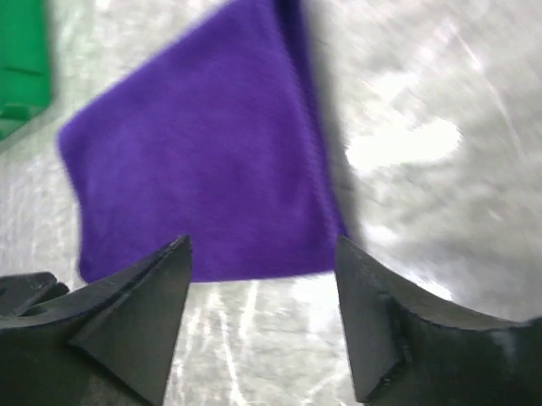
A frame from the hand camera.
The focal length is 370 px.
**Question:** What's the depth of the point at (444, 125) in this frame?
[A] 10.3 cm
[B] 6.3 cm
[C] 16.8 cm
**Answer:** C

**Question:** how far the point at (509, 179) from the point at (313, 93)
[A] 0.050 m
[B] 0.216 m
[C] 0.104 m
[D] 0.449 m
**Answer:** C

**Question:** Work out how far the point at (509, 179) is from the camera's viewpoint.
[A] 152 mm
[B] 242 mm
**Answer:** A

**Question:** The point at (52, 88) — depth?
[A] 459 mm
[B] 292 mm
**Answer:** A

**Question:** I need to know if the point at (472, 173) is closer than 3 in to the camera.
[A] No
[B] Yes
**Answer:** A

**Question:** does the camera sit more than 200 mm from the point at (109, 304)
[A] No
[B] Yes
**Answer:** A

